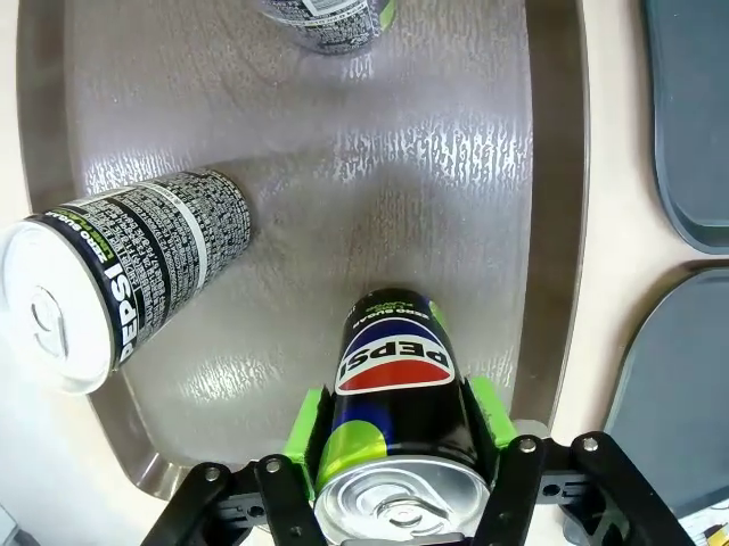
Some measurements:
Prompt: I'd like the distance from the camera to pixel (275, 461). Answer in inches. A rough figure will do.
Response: Somewhere near 4in.

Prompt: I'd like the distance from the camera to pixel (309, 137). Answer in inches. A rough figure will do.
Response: Somewhere near 7in.

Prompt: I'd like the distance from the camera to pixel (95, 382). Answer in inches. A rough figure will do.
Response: Somewhere near 4in.

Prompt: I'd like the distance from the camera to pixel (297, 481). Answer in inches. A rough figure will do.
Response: Somewhere near 4in.

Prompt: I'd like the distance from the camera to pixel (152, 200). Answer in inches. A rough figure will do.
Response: Somewhere near 5in.

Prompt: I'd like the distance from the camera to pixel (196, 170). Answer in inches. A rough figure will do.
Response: Somewhere near 7in.

